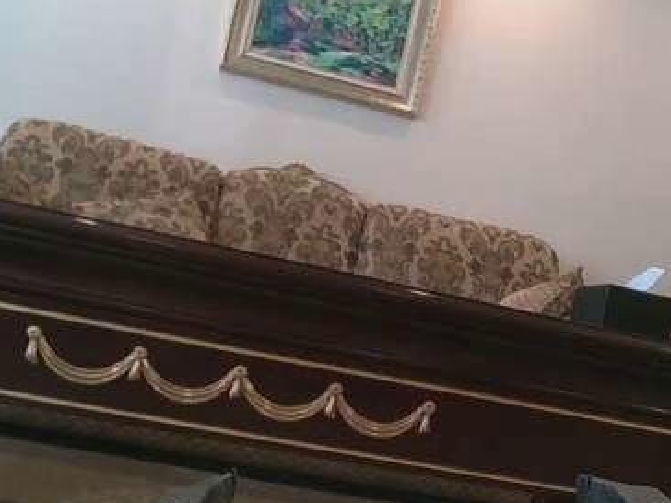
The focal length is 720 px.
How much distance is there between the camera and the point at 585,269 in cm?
287.3

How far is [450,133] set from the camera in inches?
113.19

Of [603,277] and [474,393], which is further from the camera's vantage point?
[603,277]

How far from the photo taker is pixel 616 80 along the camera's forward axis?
296.9 cm

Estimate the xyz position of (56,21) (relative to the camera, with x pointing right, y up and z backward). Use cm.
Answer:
(-100.9, 82.8, -274.7)

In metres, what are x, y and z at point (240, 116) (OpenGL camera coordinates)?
(-0.354, 0.499, -2.794)

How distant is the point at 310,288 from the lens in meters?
0.752

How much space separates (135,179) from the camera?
2.434 meters

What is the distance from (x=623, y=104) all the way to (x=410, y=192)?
97.7 cm

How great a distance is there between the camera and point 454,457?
2.551ft

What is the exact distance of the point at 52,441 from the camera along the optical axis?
1.792 m

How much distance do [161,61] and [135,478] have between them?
1.692 m

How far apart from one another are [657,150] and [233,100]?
1.724 m

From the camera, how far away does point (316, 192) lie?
2553 mm

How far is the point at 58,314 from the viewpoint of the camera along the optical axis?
0.750 meters

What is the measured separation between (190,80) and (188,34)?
0.564 feet

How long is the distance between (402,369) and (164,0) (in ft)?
7.828

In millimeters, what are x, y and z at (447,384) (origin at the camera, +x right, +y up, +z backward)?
(122, -146, -778)

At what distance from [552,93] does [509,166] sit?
0.354m

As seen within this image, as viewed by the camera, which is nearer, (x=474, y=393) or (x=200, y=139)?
(x=474, y=393)

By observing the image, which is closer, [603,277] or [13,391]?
[13,391]
